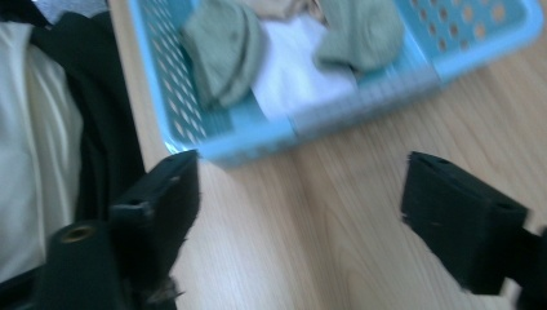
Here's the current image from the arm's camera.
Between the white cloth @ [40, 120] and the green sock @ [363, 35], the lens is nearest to the green sock.
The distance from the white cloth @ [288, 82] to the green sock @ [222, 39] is 6.0 cm.
